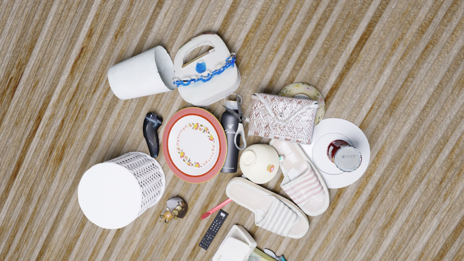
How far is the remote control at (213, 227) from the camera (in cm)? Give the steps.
Edge pixels: (224, 211), (202, 248)
Physical span parallel to the image plane ~ 13.6 cm
Span in the image = sqrt((224 - 202)**2 + (248 - 211)**2) = 43 px
Focal length ~ 330 px
Distance = focal length * physical span / span in the image = 330 * 13.6 / 43 = 104.4 cm
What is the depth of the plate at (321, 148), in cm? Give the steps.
Edge pixels: (320, 122), (358, 179)
Physical span parallel to the image plane ~ 20.2 cm
Span in the image = sqrt((358 - 320)**2 + (179 - 122)**2) = 69 px
Distance = focal length * physical span / span in the image = 330 * 20.2 / 69 = 96.6 cm
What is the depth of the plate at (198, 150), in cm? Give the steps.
Edge pixels: (194, 106), (194, 183)
Physical span parallel to the image plane ~ 23.2 cm
Span in the image = 183 - 106 = 77 px
Distance = focal length * physical span / span in the image = 330 * 23.2 / 77 = 99.4 cm
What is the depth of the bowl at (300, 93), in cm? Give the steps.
Edge pixels: (284, 87), (322, 118)
Physical span parallel to the image plane ~ 14.2 cm
Span in the image = sqrt((322 - 284)**2 + (118 - 87)**2) = 49 px
Distance = focal length * physical span / span in the image = 330 * 14.2 / 49 = 95.6 cm
